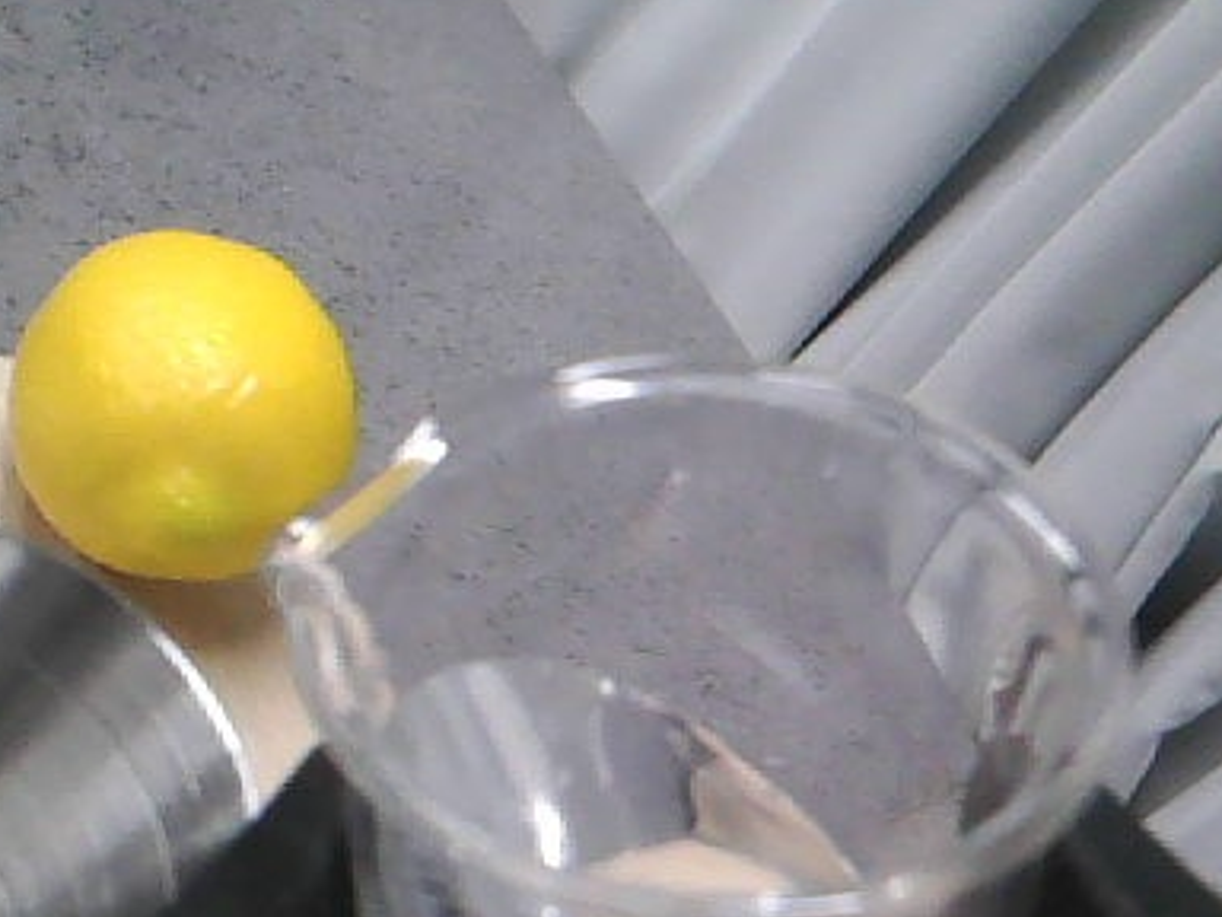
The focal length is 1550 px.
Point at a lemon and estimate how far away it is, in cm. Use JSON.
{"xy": [186, 386], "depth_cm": 28.6}
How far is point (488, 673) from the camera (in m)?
0.114
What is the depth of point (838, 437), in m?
0.105
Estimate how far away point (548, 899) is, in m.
0.078
